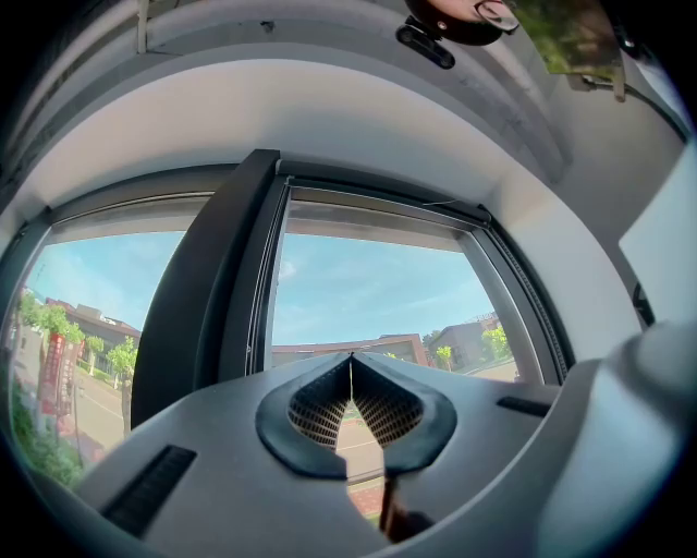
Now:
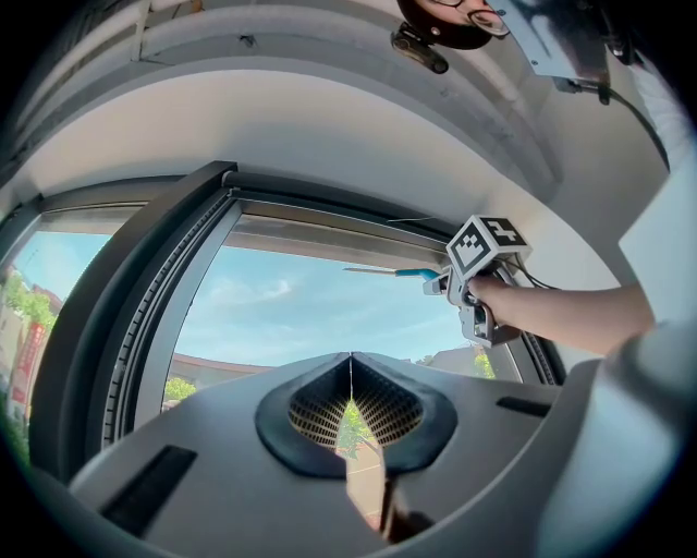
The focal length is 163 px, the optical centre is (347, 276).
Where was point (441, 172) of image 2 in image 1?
[465, 159]
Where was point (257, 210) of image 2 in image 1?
[306, 196]
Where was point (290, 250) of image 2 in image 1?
[334, 231]
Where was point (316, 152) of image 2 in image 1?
[357, 141]
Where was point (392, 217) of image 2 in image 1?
[425, 200]
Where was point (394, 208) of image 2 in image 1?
[425, 192]
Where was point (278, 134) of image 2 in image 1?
[322, 124]
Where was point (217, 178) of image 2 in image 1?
[272, 167]
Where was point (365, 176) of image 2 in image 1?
[399, 162]
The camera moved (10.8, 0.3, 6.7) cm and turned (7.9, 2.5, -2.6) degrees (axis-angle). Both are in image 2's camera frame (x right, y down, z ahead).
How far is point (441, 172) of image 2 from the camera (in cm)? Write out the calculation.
Same point in image 1: (465, 159)
Lens distortion: too large to triangulate
Estimated depth: about 43.2 cm
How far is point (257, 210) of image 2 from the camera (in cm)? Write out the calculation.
Same point in image 1: (306, 196)
Lens distortion: too large to triangulate
Estimated depth: about 37.8 cm
